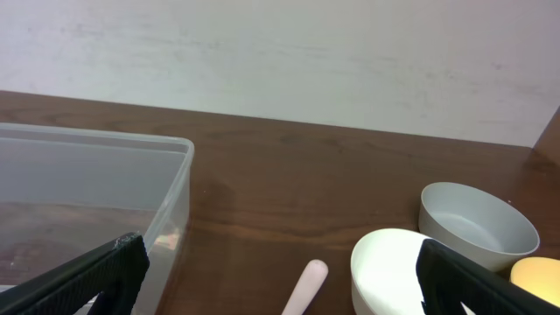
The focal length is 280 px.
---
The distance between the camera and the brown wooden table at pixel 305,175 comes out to 0.446 meters.
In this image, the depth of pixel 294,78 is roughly 0.563 meters.
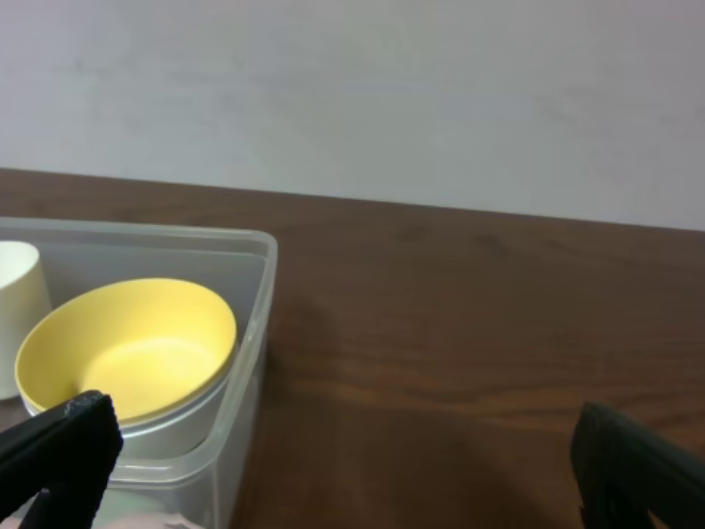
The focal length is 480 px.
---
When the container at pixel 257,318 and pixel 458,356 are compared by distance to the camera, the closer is the container at pixel 257,318.
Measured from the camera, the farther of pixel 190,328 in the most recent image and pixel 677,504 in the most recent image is pixel 190,328 in the most recent image.
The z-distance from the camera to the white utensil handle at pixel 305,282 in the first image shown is 0.273 meters.
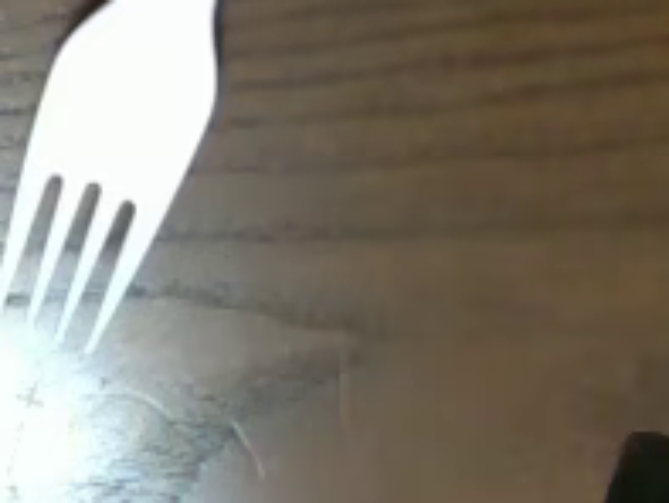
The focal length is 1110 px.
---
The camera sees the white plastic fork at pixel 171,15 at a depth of 0.162 meters.
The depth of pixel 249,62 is 0.172 meters.
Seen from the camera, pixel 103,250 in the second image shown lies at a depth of 0.313 meters.
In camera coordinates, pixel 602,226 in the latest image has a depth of 0.191 meters.
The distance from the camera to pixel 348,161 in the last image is 0.180 meters.
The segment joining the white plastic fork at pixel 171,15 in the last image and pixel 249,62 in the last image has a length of 0.016 meters.
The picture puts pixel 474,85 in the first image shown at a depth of 0.558 meters.
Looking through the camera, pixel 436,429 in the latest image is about 0.201 meters away.
